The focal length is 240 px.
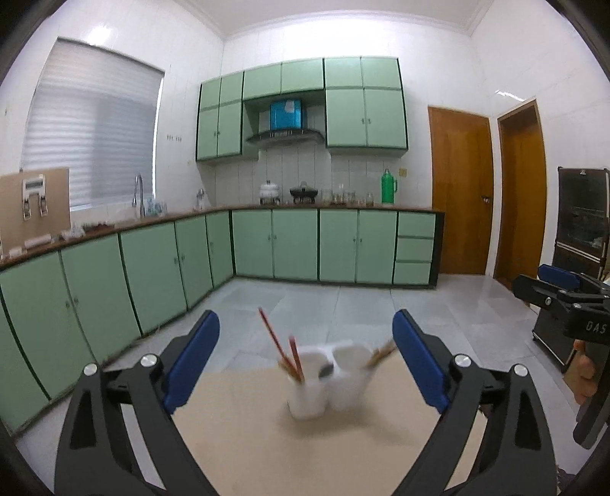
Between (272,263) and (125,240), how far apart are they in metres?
1.512

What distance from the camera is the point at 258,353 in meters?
1.281

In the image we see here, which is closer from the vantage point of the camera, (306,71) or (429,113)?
(306,71)

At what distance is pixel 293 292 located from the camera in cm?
217.0

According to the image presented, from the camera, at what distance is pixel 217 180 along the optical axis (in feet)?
9.572

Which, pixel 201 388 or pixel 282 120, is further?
pixel 282 120

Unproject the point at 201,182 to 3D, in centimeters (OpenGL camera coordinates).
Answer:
(-130.0, 84.9, -262.6)

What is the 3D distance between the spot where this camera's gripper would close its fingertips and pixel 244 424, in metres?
0.359

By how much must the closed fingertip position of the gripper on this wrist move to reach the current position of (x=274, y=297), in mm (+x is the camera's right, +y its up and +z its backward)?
(-290, -379, -1938)

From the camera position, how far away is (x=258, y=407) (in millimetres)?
374

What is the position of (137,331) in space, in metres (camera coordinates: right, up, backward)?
(-1.119, -0.531, -1.195)

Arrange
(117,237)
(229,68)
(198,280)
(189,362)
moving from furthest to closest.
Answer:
(229,68) > (198,280) > (117,237) > (189,362)

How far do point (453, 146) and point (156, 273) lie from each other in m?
3.218

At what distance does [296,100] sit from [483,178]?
2.418 m

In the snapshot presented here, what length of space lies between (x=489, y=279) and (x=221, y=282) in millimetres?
3113

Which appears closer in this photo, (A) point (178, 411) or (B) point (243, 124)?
(A) point (178, 411)

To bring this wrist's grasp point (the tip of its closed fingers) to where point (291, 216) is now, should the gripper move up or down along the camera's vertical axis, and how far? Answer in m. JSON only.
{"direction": "up", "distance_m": 0.372}

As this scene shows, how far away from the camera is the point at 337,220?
215.7 cm

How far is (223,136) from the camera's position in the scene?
7.596 feet

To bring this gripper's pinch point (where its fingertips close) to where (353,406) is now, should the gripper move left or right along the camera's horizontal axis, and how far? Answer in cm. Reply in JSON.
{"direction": "right", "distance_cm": 9.0}

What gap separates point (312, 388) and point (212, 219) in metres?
2.038

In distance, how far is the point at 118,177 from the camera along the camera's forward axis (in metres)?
1.442

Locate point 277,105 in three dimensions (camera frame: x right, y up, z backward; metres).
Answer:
(-0.327, 1.619, -2.245)

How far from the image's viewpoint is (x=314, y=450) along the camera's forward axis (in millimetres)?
279

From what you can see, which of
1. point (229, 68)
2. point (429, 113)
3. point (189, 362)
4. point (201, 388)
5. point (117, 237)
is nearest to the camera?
point (189, 362)

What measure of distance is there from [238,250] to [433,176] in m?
2.365

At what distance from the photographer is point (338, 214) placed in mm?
2144
